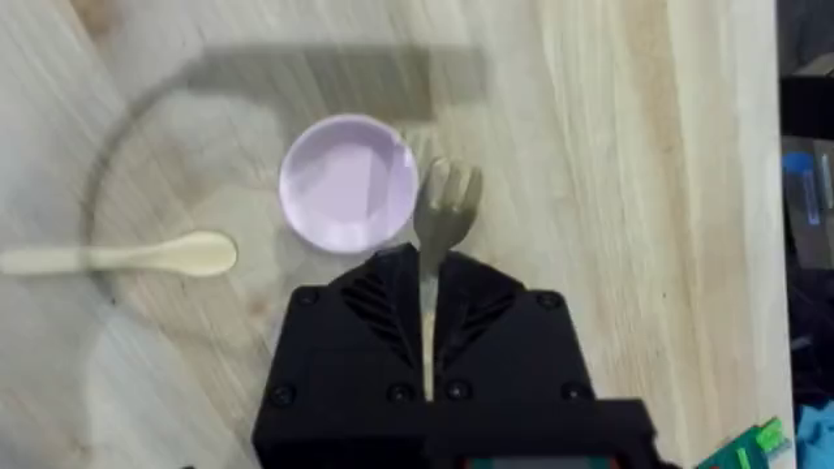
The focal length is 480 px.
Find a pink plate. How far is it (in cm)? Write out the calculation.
Position in the image: (348, 180)
Edges: (348, 115), (348, 252)
Size in pixels = 252 - 115 = 137 px
True size: about 8.0 cm
Distance from the camera = focal length * true size / size in pixels = 480 * 8.0 / 137 = 28.0 cm
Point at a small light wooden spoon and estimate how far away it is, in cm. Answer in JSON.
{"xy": [198, 254], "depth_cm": 26.9}
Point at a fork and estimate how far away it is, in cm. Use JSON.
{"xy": [452, 183], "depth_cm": 20.8}
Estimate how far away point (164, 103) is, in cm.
24.3
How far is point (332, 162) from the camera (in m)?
0.27
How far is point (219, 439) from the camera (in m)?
0.31
